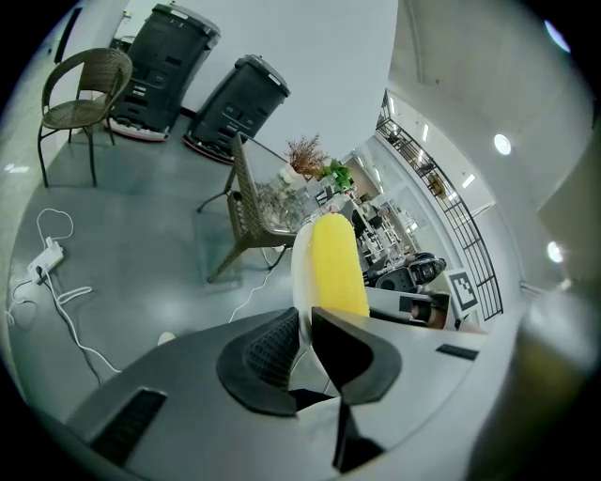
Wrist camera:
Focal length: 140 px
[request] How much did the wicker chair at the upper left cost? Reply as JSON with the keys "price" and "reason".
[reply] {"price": null, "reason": "The price can't be told from the photo."}
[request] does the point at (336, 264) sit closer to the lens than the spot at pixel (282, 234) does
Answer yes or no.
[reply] yes
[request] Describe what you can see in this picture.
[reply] A fisheye view shows black gripper jaws with a yellow and white object between them, in a bright room with a grey floor, woven chairs, two large black wheeled-looking cases, plants and white cables.
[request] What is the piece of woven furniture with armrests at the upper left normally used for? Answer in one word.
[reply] Sitting
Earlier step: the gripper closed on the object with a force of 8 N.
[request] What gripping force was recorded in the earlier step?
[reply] 8 N
